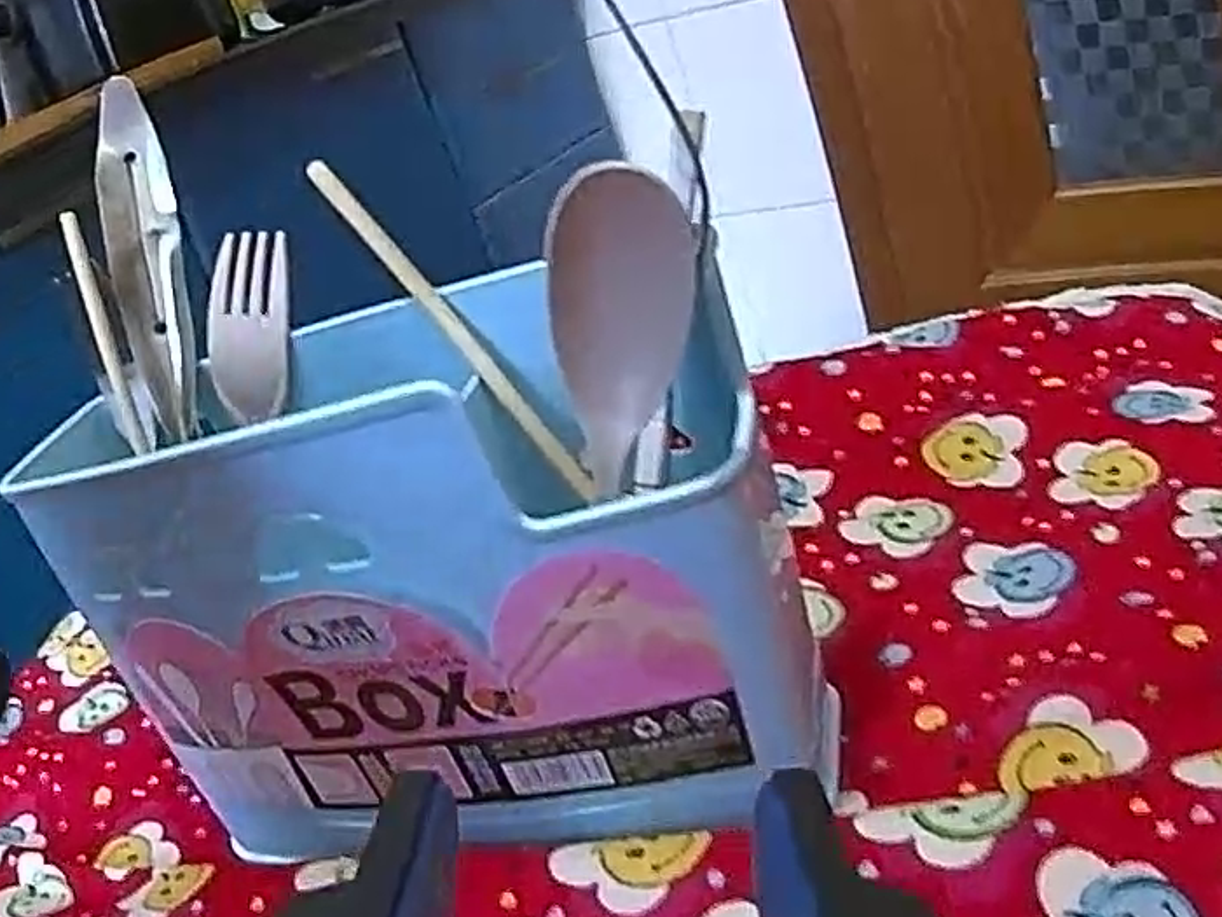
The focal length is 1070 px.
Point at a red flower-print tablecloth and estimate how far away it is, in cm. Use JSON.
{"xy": [1208, 717], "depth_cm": 24.2}
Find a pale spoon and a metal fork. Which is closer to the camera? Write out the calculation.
Pale spoon: pixel (624, 315), depth ~ 19.8 cm
Metal fork: pixel (252, 332), depth ~ 27.8 cm
Compare the depths: 19.8 < 27.8
Closer: pale spoon
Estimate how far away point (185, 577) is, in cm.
24.6
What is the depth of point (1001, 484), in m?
0.357
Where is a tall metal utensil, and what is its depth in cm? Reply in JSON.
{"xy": [135, 245], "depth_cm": 28.2}
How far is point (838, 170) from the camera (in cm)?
134.3
